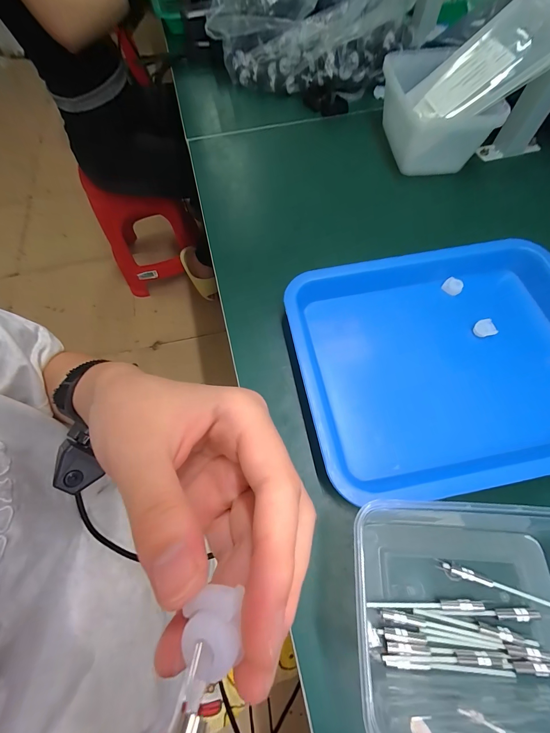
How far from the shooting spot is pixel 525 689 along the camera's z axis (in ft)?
0.615

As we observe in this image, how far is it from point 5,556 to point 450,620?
0.308m

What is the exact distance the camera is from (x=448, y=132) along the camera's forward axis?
1.184ft

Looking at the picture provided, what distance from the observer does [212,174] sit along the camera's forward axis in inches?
16.75

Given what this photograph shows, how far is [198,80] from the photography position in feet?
1.733

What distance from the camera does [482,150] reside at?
1.402 feet

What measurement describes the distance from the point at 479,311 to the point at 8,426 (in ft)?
1.479

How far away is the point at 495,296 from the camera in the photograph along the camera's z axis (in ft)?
1.026

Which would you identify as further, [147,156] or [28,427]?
[147,156]

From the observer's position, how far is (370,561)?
0.724 ft

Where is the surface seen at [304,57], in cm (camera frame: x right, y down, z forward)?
(4.7, -50.0, 47.9)

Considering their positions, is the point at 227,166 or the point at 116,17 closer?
the point at 227,166

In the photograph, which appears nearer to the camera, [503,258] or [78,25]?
[503,258]

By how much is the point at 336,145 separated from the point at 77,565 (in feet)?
2.173

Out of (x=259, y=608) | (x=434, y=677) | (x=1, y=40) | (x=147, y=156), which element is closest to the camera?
(x=259, y=608)

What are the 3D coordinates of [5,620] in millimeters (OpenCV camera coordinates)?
(-179, 169, 197)

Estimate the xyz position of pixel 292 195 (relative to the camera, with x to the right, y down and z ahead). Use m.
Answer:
(0.026, -0.262, 0.453)

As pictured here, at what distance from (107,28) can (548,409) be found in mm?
991

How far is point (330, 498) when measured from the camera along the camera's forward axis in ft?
0.788

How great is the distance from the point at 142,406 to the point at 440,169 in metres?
0.498

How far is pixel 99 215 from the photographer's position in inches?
38.42

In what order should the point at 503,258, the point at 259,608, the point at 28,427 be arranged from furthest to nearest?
the point at 503,258 → the point at 28,427 → the point at 259,608

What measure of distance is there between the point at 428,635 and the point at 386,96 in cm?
65.2
